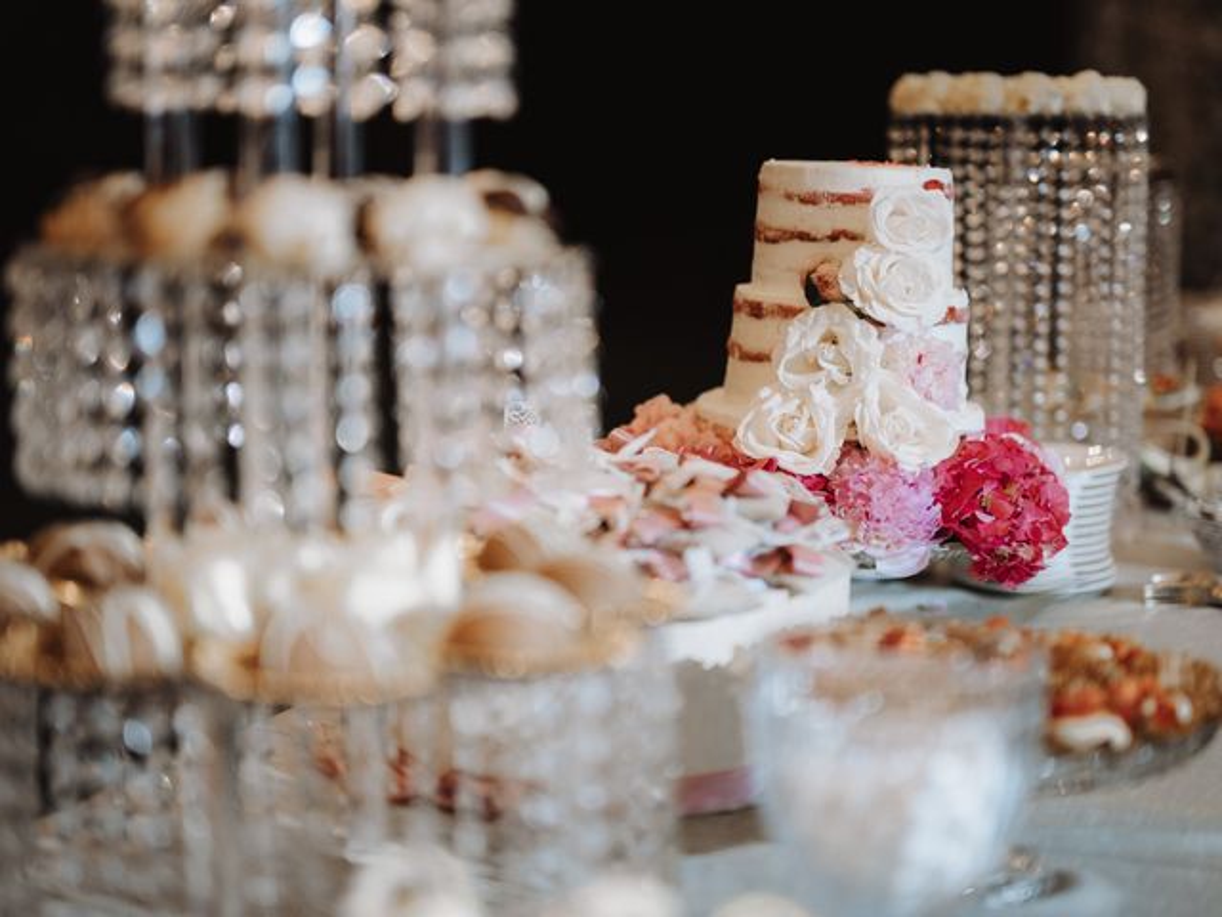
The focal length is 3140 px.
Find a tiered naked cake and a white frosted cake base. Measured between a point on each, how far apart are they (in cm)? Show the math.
Tiered naked cake: pixel (846, 268), depth ≈ 232.9 cm
White frosted cake base: pixel (726, 684), depth ≈ 199.0 cm
Gap in the image plane ≈ 30.2 cm
Depth gap = 232.9 − 199.0 = 33.9 cm
Distance = √(gap in the image plane² + depth gap²) = √(30.2² + 33.9²) = 45.4 cm
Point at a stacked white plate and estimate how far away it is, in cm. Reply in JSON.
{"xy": [1083, 526], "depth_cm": 255.7}
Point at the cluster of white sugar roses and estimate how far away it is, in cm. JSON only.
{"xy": [871, 354], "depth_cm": 231.9}
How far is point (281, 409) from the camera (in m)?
1.77
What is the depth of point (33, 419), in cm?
182.1
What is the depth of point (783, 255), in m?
2.40
